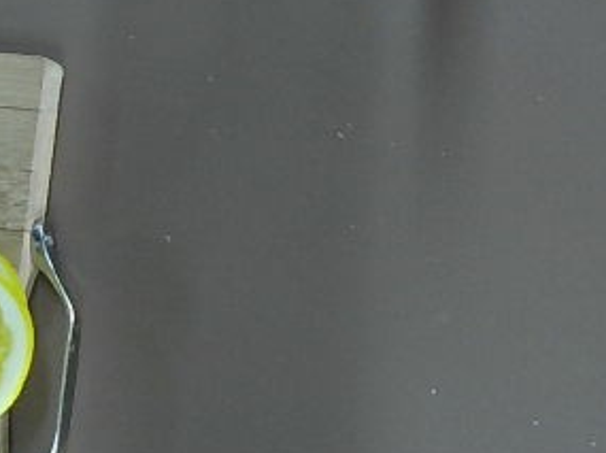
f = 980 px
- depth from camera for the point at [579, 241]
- approx. 36.3 cm
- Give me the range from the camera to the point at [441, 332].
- approx. 36.9 cm
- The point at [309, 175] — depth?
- approx. 37.5 cm
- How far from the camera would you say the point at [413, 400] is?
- approx. 37.0 cm
